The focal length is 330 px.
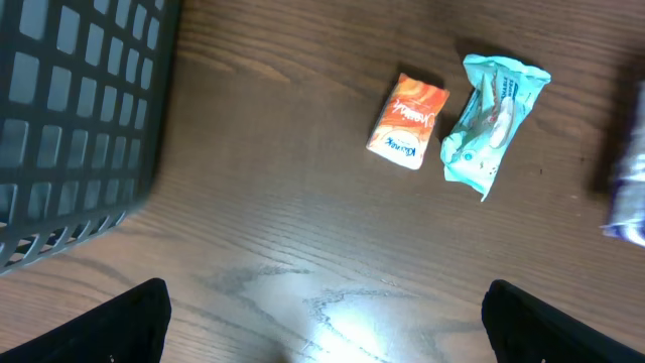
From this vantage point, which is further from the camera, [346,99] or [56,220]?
[346,99]

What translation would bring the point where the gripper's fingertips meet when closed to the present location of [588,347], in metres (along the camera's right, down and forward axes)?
(0.049, -0.003, -0.036)

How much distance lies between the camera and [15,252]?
0.643ft

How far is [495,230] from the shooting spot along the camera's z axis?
0.312m

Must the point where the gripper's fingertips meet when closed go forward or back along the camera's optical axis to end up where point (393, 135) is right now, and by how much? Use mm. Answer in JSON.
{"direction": "forward", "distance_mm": 192}

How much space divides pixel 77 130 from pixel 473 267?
343 mm

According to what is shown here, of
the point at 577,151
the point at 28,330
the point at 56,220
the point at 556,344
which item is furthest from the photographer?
the point at 28,330

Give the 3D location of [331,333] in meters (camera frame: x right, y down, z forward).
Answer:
(0.006, 0.152, 0.329)

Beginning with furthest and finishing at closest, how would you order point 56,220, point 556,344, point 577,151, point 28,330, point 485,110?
point 28,330 > point 577,151 > point 485,110 > point 56,220 > point 556,344

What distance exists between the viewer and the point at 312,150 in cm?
32.8

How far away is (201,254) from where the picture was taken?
342 millimetres

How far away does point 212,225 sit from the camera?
0.340 m

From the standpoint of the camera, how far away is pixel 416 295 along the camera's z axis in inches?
12.62

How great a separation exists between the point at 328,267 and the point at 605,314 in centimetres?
26.3

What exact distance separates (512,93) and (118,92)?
1.033 feet

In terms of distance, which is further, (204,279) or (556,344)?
(204,279)

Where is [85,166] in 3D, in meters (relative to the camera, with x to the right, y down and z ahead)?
(-0.169, -0.011, 0.228)

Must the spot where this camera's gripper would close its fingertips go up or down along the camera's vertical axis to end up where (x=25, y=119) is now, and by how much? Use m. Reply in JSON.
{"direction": "up", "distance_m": 0.068}

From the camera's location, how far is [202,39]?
337mm

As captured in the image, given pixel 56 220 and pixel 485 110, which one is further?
pixel 485 110

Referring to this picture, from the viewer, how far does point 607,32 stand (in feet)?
0.984

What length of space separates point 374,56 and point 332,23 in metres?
0.054

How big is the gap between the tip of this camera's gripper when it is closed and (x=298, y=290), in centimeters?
25.0

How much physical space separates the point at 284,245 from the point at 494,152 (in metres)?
0.212

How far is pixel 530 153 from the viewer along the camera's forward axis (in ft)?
1.010

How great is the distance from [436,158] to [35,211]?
31.0 centimetres

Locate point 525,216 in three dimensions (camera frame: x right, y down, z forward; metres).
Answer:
(0.191, 0.032, 0.309)
